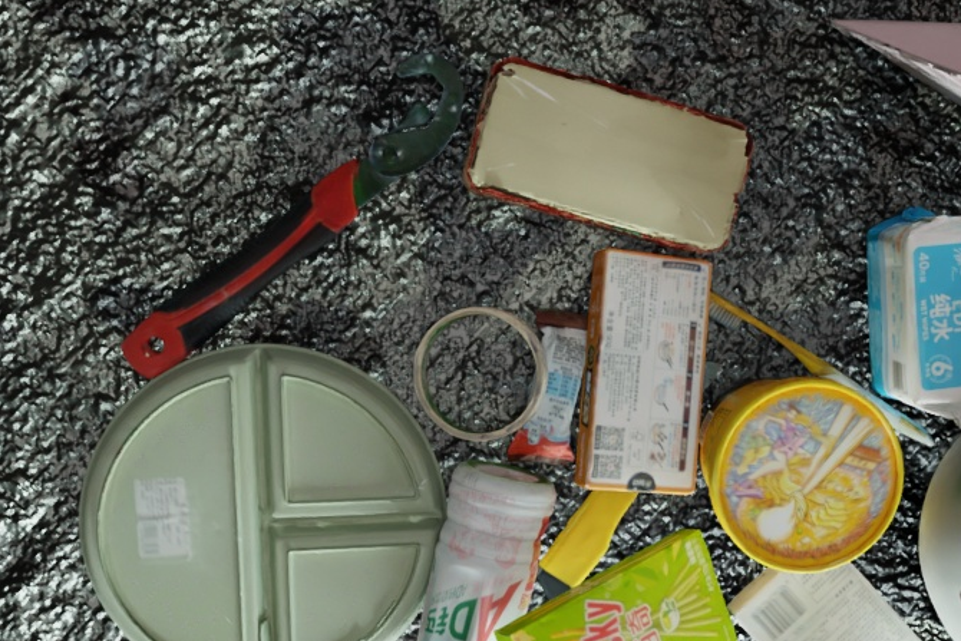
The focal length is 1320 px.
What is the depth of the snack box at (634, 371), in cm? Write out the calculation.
Edges: (651, 252), (633, 491)
True size across the view ≈ 15.4 cm
Size in pixels = √((651 − 633)² + (491 − 252)²) = 240 px
Depth = focal length × true size / size in pixels = 1320 × 15.4 / 240 = 84.7 cm
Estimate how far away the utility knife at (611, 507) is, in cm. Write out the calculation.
Edges: (712, 364), (545, 598)
True size across the view ≈ 19.2 cm
Size in pixels = √((712 − 545)² + (598 − 364)²) = 287 px
Depth = focal length × true size / size in pixels = 1320 × 19.2 / 287 = 88.3 cm
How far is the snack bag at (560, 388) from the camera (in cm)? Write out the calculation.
Edges: (557, 310), (540, 461)
True size across the view ≈ 9.9 cm
Size in pixels = √((557 − 540)² + (461 − 310)²) = 152 px
Depth = focal length × true size / size in pixels = 1320 × 9.9 / 152 = 86.0 cm
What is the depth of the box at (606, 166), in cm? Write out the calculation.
Edges: (477, 116), (743, 190)
True size across the view ≈ 17.1 cm
Size in pixels = √((743 − 477)² + (190 − 116)²) = 276 px
Depth = focal length × true size / size in pixels = 1320 × 17.1 / 276 = 81.8 cm
